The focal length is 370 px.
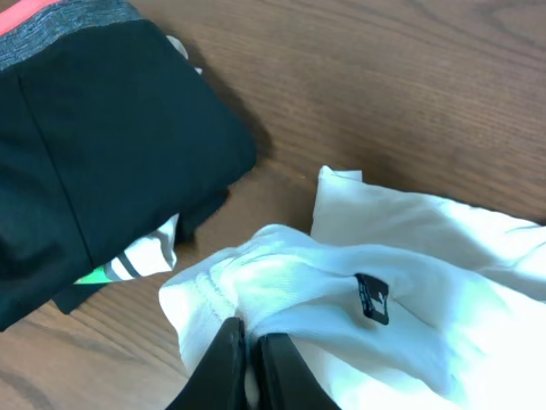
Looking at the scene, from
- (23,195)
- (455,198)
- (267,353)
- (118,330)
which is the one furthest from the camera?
(455,198)

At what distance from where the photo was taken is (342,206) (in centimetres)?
31.4

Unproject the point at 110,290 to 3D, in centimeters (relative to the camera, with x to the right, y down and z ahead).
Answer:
(-13.5, 7.1, 29.9)

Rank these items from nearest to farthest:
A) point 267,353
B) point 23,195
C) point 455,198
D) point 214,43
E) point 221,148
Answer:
point 267,353 < point 23,195 < point 221,148 < point 455,198 < point 214,43

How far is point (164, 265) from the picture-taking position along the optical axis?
25.8cm

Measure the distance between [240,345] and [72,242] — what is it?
16.5 centimetres

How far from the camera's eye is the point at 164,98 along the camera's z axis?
0.859 feet

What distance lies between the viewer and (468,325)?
0.875 feet

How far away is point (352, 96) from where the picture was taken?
14.10 inches

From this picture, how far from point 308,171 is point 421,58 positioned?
16.7cm

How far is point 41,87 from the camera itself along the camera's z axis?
24.1 centimetres

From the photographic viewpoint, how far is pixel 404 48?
1.234 feet

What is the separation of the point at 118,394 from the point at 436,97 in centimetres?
37.4

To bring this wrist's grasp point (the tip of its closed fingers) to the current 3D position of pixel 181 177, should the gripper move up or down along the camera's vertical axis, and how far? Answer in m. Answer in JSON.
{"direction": "up", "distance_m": 0.052}

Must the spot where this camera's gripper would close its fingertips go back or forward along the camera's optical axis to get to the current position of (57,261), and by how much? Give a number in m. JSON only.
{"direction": "forward", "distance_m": 0.109}

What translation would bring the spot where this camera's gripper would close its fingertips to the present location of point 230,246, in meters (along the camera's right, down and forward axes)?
(-0.030, 0.001, 0.214)

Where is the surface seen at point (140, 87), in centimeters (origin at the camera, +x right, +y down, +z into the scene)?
(-9.6, -8.5, 26.0)

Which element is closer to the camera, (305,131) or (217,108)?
(217,108)

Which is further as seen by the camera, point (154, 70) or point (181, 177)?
point (154, 70)

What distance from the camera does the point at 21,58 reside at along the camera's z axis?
0.251 meters

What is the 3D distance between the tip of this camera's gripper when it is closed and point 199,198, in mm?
170

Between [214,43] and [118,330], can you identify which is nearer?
[118,330]

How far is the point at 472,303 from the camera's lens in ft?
0.896

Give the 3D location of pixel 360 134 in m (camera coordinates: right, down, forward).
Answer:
(0.079, -0.064, 0.343)

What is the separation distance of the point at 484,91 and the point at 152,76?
0.986 ft

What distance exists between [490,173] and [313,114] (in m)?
0.163

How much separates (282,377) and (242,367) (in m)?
0.014
